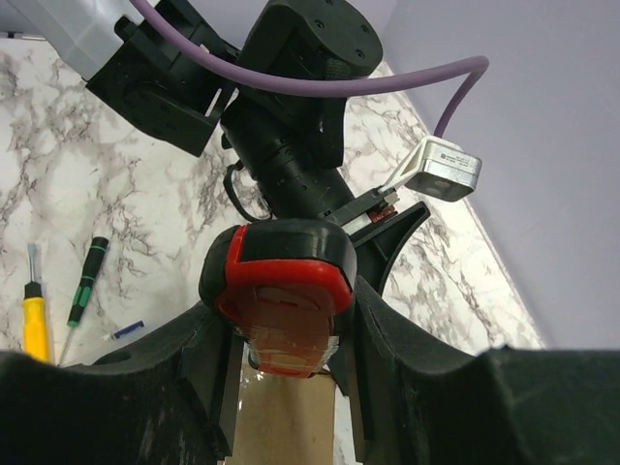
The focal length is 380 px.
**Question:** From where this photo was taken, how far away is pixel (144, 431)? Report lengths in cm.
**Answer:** ~6.1 centimetres

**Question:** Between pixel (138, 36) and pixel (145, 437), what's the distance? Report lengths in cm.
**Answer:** ~21.4 centimetres

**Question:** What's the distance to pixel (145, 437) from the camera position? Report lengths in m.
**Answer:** ~0.062 metres

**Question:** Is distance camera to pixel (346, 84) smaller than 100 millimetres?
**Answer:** no

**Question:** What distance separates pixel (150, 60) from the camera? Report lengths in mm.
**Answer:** ~212 millimetres

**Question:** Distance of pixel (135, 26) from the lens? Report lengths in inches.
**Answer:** ~8.2 inches

